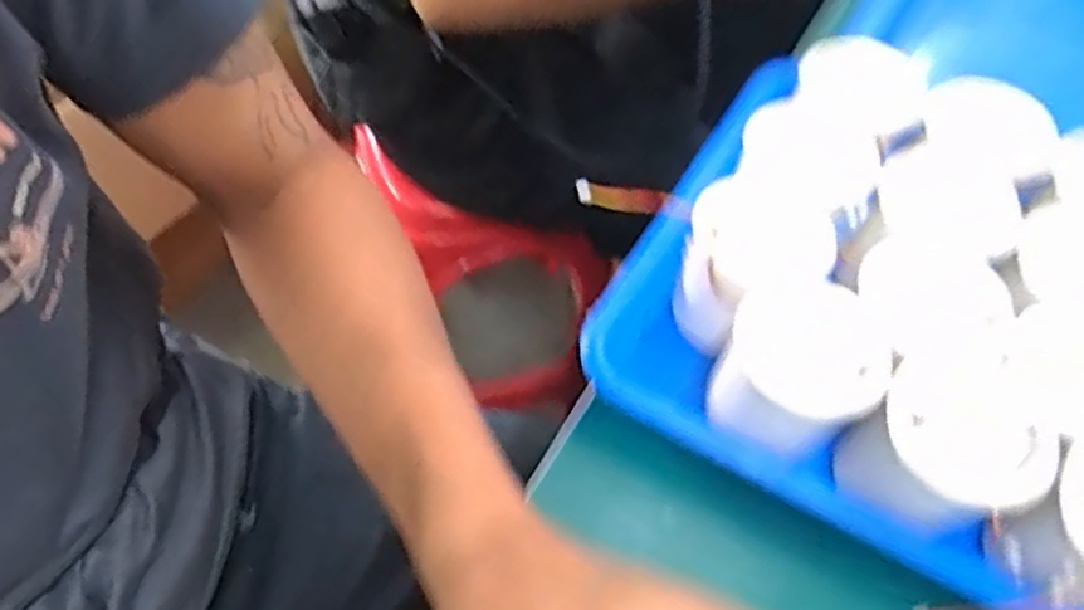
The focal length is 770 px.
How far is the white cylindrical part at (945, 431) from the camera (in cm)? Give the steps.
Edge pixels: (834, 449), (1060, 449)
Actual span ≈ 8.6 cm
Span in pixels = 1060 − 834 = 226 px
Distance = focal length × actual span ÷ span in pixels = 770 × 8.6 ÷ 226 = 29.3 cm
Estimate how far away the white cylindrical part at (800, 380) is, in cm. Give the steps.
Edge pixels: (712, 371), (892, 371)
Actual span ≈ 7.2 cm
Span in pixels = 892 − 712 = 180 px
Distance = focal length × actual span ÷ span in pixels = 770 × 7.2 ÷ 180 = 30.8 cm
